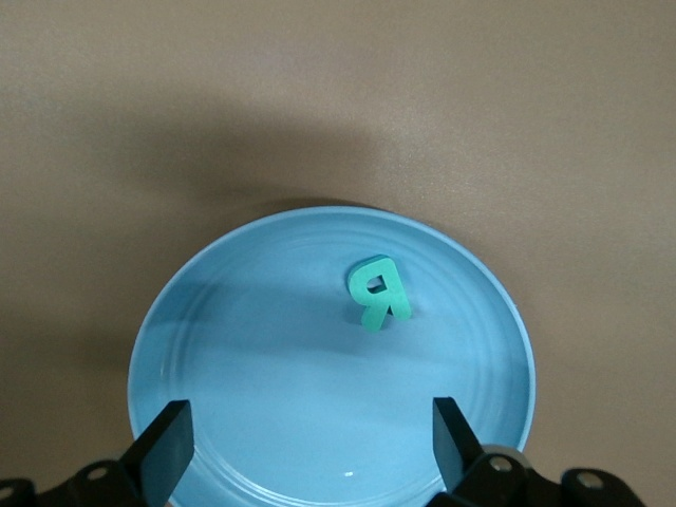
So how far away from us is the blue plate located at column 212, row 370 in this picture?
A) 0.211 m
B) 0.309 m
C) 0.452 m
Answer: A) 0.211 m
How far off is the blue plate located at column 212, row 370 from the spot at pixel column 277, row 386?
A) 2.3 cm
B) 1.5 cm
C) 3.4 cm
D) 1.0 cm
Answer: C) 3.4 cm
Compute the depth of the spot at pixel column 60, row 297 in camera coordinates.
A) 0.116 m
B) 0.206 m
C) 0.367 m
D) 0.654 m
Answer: B) 0.206 m
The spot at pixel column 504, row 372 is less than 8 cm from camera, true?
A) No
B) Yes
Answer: A) No
